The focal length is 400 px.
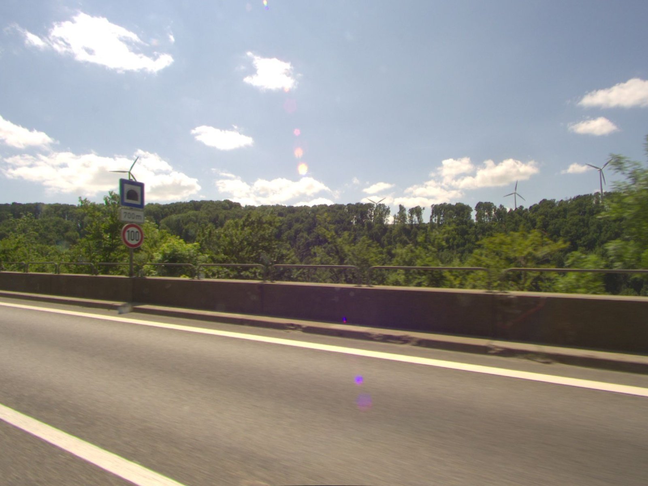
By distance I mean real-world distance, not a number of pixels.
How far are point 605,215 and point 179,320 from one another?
12.8 metres

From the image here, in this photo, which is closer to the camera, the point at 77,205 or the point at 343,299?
the point at 343,299

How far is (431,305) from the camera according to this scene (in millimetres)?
7050

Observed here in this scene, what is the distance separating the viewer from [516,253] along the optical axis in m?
10.8

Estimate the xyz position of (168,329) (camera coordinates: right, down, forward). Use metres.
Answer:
(-3.22, 1.72, 8.21)

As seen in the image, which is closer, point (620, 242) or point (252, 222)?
point (620, 242)

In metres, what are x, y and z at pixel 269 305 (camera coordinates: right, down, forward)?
(-1.25, 1.38, 9.03)

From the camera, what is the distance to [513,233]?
11780 mm

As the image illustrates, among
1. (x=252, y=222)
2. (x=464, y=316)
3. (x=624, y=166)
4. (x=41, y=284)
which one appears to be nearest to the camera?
(x=464, y=316)

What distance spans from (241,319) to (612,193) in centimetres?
1164

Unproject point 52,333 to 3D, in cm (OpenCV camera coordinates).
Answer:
(-532, 171, 776)

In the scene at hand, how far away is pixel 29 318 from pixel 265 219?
927 centimetres

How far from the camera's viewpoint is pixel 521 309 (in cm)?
627

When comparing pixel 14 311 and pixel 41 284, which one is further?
pixel 41 284

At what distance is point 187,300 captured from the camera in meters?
10.5

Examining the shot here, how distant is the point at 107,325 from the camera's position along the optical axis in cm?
876

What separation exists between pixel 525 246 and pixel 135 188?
11.9 metres

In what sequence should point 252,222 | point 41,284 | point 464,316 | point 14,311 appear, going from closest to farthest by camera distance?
1. point 464,316
2. point 14,311
3. point 41,284
4. point 252,222

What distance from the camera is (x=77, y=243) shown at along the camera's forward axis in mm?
26194

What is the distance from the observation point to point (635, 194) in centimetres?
1095

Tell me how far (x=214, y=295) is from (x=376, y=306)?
440 cm

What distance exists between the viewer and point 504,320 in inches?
252

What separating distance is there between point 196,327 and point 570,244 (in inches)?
417
